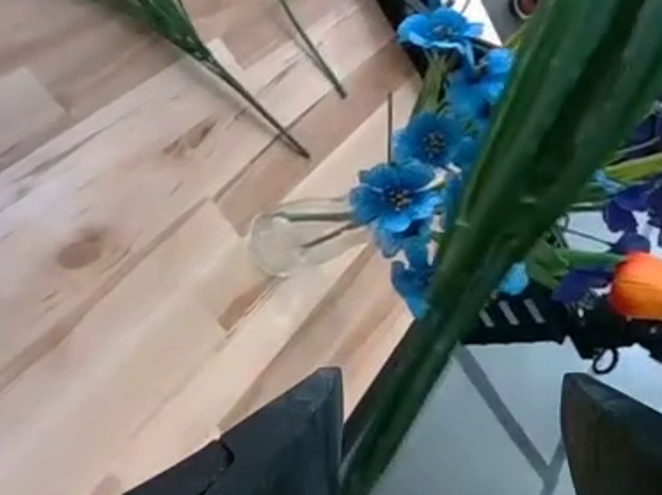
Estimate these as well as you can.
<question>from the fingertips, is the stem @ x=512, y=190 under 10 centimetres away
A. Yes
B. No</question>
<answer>A. Yes</answer>
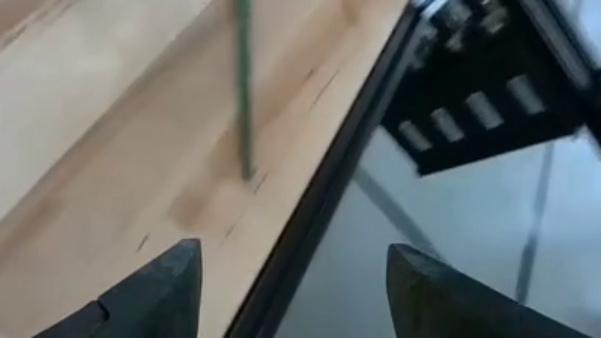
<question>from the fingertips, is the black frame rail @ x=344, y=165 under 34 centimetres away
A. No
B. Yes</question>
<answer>B. Yes</answer>
